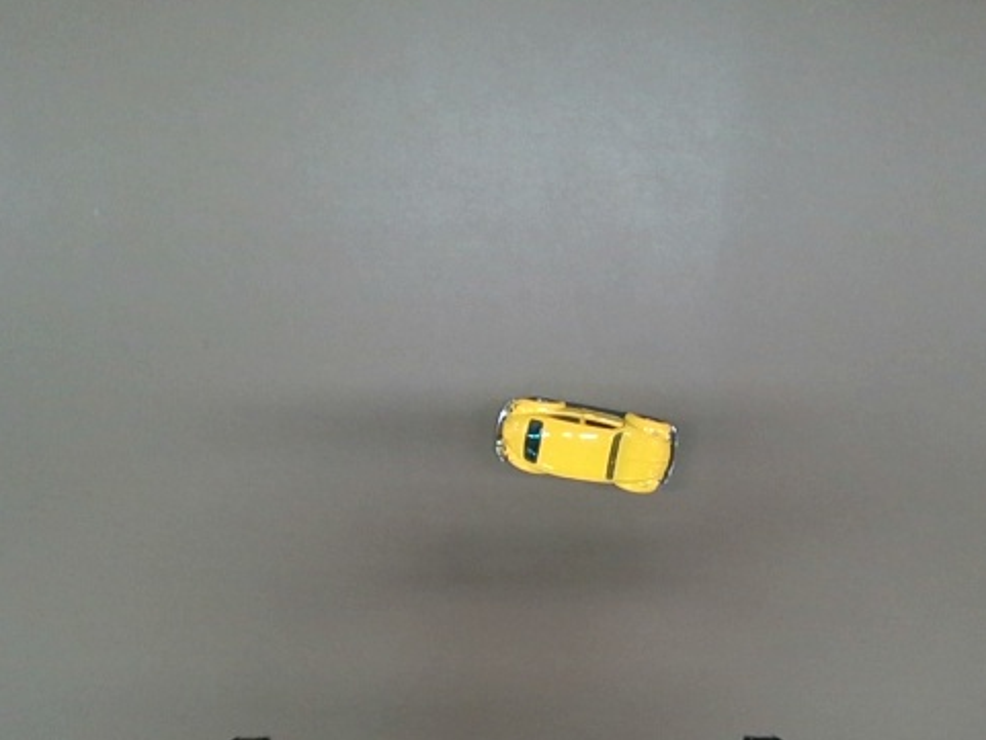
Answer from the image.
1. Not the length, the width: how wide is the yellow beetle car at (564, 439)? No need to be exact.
Maybe 44 millimetres.
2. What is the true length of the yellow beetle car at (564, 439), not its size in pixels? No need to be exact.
Approximately 112 millimetres.
